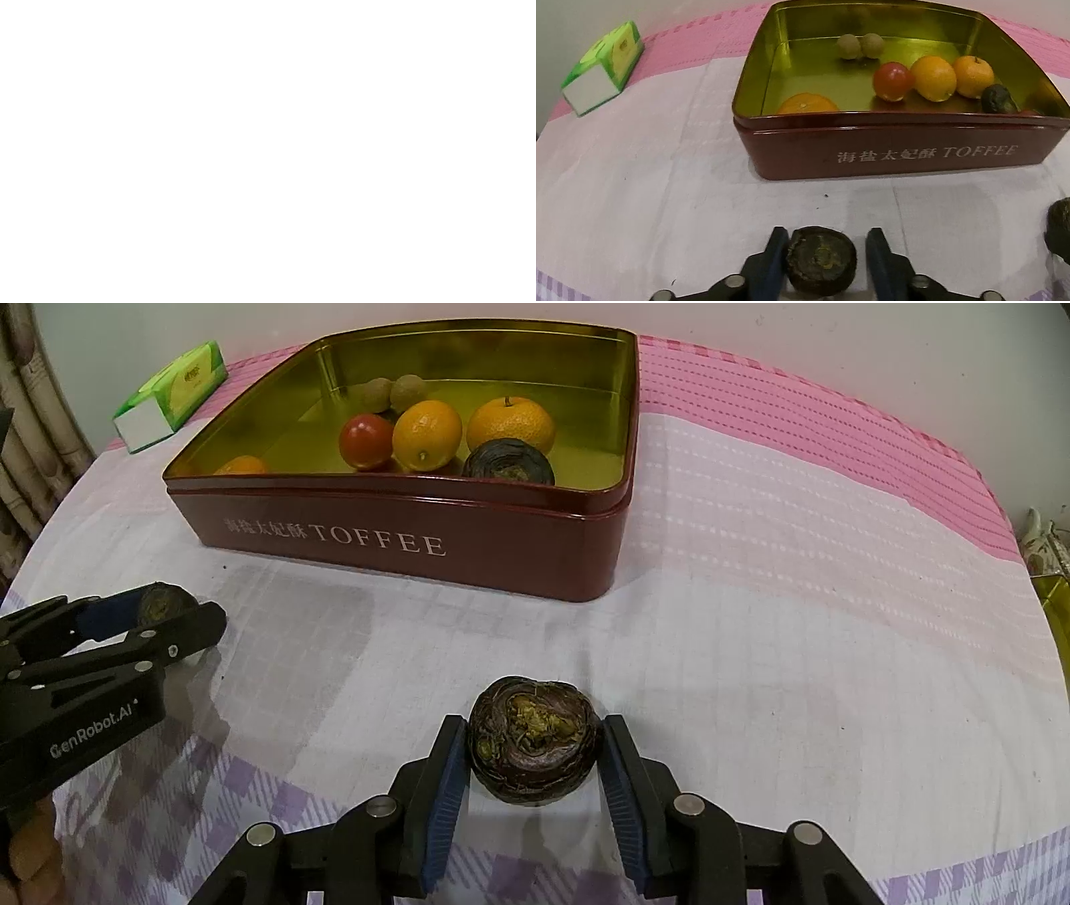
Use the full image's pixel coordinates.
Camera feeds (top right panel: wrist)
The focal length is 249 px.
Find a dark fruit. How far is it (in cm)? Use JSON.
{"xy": [822, 267], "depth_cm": 9.9}
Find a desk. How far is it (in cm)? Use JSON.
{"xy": [623, 178], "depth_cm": 15.2}
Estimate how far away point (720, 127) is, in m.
0.175
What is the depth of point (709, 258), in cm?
12.1
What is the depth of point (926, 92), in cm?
16.9
